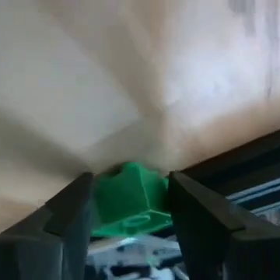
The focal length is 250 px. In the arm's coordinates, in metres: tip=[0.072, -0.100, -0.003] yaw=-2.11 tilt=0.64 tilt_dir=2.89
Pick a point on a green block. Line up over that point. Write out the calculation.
Green block: at (129, 200)
Where the gripper would land: (127, 184)
Error right in the image ≈ -0.002 m
Error up in the image ≈ 0.006 m (measured in the arm's xy plane; from this camera angle, the point appears below the landing spot)
Image right, in the arm's axes = (cos(yaw), sin(yaw)) = (cos(-2.11), sin(-2.11)) = (-0.513, -0.858)
Image up, in the arm's axes = (-sin(yaw), cos(yaw)) = (0.858, -0.513)
Move = error right * image right + error up * image up = -0.002 * (-0.513, -0.858) + 0.006 * (0.858, -0.513) = (0.006, -0.001) m
Target = tip + move = (0.072, -0.100) + (0.006, -0.001) = (0.078, -0.101) m
Distance to move = sqrt(0.006^2 + (-0.001)^2) = 0.006 m
Lined up before the move (within 0.02 m)? 0.006 < 0.02, so yes
